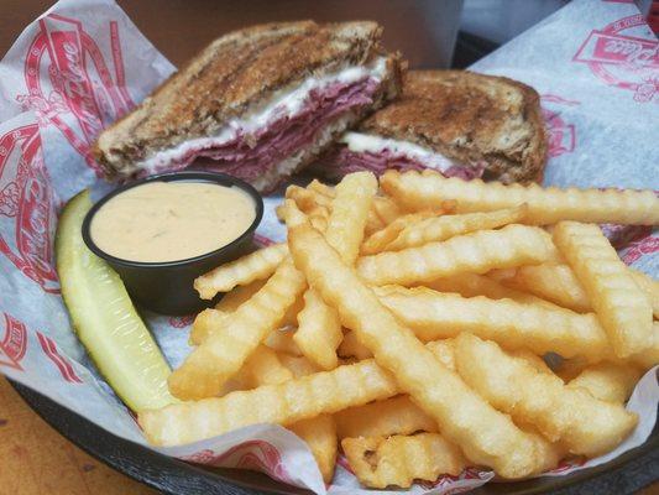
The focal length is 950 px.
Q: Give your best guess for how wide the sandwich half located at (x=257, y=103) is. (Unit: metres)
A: About 0.062 metres across.
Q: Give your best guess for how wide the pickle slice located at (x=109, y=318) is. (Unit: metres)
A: About 0.021 metres across.
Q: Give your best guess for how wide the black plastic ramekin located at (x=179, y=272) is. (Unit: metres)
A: About 0.055 metres across.
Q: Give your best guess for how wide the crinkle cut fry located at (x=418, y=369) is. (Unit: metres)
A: About 0.011 metres across.
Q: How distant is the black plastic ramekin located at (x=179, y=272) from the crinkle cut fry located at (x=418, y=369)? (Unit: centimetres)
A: My estimate is 10.3 centimetres.
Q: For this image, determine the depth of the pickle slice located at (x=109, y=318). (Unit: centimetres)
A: 31.4 centimetres or so.
